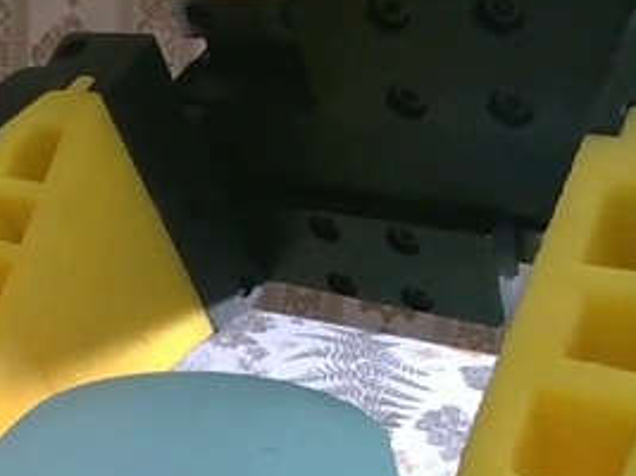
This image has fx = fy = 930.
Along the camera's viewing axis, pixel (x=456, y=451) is 22 inches out.
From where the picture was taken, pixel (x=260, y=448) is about 3 inches away.
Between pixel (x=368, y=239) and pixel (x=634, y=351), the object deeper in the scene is pixel (x=368, y=239).
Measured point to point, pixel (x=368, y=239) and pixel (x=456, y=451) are 17 inches apart.
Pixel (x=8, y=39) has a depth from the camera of 29 inches.
